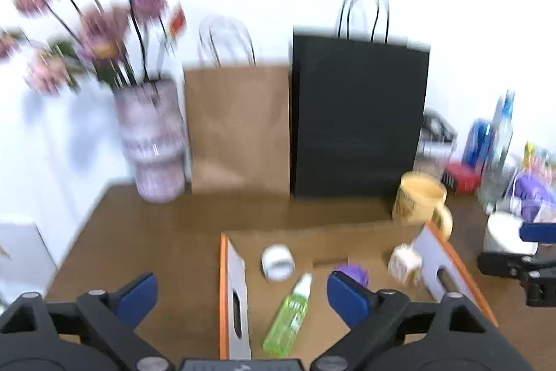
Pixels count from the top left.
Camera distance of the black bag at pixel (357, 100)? 50.6 cm.
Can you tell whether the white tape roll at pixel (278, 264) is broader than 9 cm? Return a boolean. False
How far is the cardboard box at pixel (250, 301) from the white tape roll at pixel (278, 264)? Approximately 6.8 cm.
